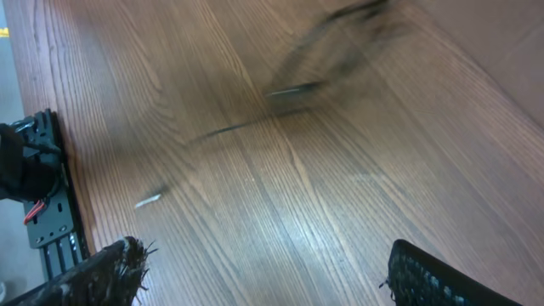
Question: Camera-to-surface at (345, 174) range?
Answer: 17.7 inches

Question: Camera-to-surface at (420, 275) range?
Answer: 3.0 inches

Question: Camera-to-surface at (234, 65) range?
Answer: 21.3 inches

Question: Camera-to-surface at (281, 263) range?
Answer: 16.2 inches

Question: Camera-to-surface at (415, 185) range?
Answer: 17.1 inches

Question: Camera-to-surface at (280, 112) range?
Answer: 19.6 inches

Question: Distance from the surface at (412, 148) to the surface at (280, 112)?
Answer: 9.1 inches

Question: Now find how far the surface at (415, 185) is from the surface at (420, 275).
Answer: 16.0 inches

